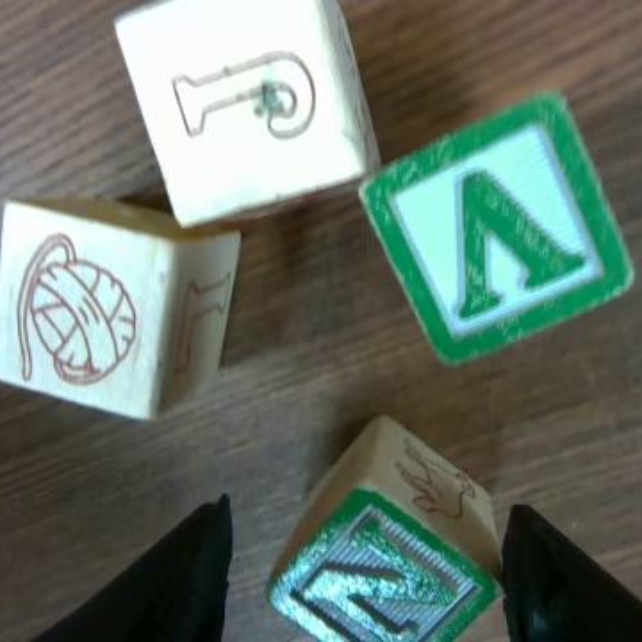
To nest the plain cube at pixel [239, 63] onto the green-faced cube at pixel [489, 211], which horizontal direction must the plain cube at pixel [239, 63] move as the camera sees it: right or left? right
Which is horizontally closer to the right edge of the image, the green-faced cube at pixel [489, 211] or the plain cube at pixel [239, 63]? the green-faced cube
If you scatter-plot the objects' pixel coordinates on matplotlib's default y-up axes without inverting them, which of the plain cube at pixel [239, 63] or the green-faced cube at pixel [489, 211] is plotted lower? the plain cube
